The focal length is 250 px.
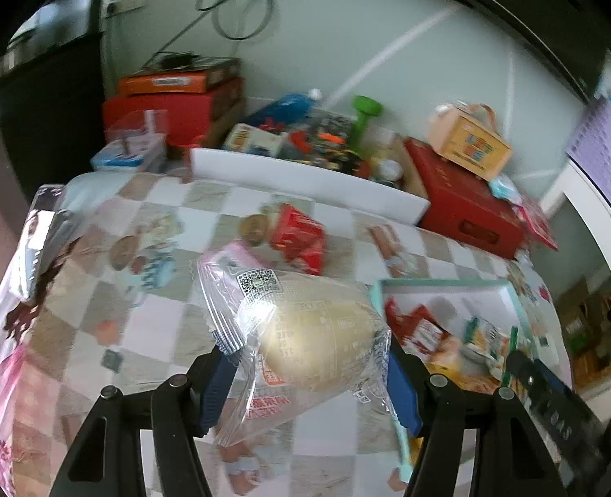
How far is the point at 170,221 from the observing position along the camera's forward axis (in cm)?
29.5

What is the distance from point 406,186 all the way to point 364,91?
0.272 metres

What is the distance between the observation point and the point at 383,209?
0.410 metres

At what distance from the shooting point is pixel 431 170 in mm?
474

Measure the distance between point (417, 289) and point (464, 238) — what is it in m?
0.288

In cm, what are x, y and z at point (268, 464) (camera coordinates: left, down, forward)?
(3.2, 18.5, 15.5)

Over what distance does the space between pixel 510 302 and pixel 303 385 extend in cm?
43.4

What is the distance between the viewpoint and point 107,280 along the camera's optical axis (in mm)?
223

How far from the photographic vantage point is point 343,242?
0.334 metres

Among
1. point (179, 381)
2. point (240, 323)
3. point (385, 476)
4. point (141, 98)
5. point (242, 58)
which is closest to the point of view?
point (179, 381)

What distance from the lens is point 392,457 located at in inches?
6.77

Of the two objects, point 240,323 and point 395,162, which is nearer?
point 240,323

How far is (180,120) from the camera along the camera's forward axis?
1.375ft

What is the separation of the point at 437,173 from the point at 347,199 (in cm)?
24.4

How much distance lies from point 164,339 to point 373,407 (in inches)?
8.59

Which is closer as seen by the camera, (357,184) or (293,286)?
(293,286)

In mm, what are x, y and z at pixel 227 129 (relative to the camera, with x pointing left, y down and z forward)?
(169, -261, 485)

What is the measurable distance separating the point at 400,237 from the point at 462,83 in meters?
0.490

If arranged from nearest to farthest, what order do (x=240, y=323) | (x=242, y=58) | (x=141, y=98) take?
(x=240, y=323) → (x=141, y=98) → (x=242, y=58)

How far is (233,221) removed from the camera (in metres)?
0.316

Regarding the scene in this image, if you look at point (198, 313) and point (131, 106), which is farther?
point (131, 106)

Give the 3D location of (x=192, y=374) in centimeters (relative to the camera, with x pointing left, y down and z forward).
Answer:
(4.0, 4.4, 7.4)

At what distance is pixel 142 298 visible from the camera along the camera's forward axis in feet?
0.738
